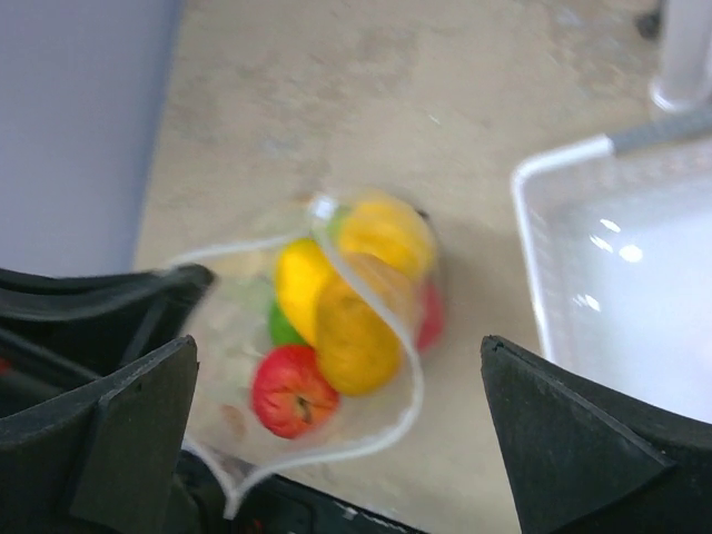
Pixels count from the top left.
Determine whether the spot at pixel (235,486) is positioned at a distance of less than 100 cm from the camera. Yep.
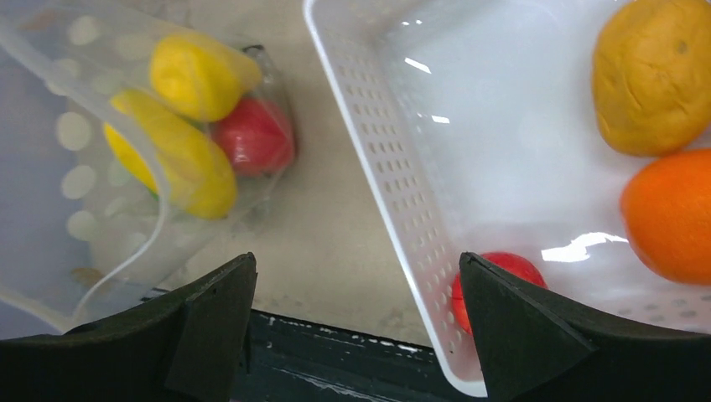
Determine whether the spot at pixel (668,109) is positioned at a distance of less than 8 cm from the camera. Nope.
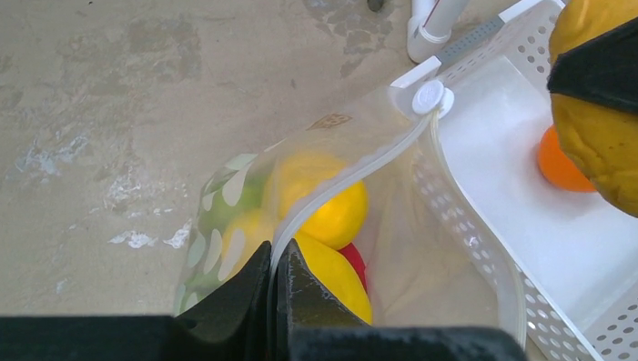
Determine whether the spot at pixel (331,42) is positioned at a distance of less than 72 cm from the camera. Yep.
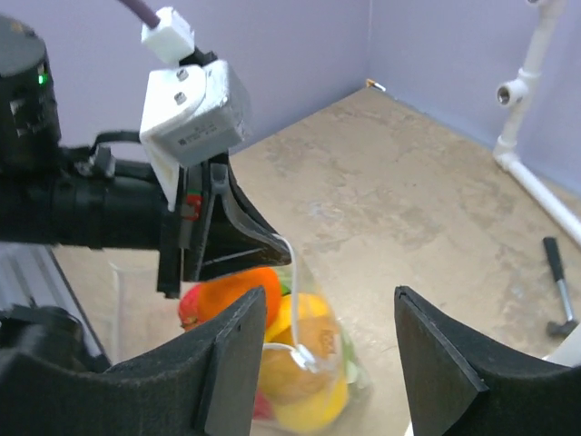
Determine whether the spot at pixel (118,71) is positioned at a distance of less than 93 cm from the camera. Yep.
